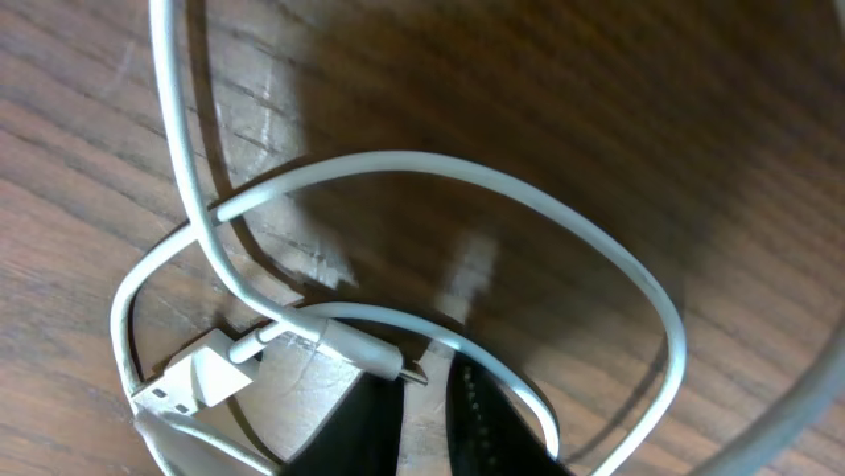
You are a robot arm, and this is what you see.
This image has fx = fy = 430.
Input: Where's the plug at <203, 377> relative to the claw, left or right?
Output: left
